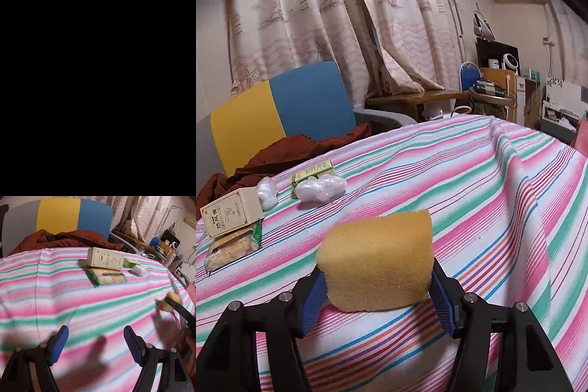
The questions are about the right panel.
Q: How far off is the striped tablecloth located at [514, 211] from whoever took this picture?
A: 16.6 cm
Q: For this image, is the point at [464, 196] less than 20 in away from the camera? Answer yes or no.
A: yes
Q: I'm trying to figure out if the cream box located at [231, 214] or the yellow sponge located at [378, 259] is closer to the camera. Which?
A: the yellow sponge
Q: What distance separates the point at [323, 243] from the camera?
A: 10.1 cm
